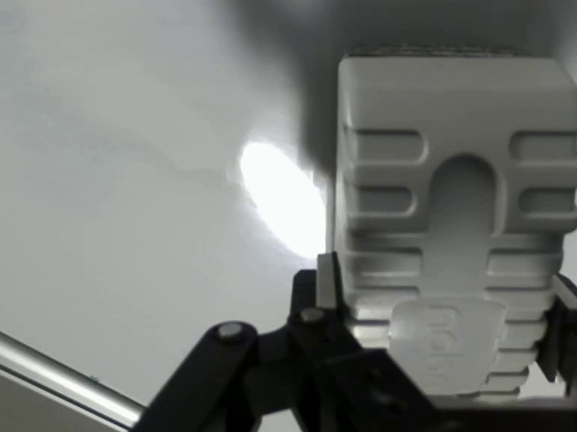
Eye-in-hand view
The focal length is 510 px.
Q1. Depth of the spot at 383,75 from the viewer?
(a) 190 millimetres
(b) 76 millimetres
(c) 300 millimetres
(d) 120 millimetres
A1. d

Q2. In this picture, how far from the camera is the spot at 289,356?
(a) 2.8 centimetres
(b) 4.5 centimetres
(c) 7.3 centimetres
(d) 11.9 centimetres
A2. d

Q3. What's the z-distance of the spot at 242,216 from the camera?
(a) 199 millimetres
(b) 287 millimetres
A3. a

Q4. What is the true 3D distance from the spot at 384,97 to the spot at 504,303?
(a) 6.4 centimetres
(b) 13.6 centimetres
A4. a

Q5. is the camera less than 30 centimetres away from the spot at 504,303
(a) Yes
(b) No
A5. a

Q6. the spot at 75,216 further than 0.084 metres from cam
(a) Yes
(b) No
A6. a

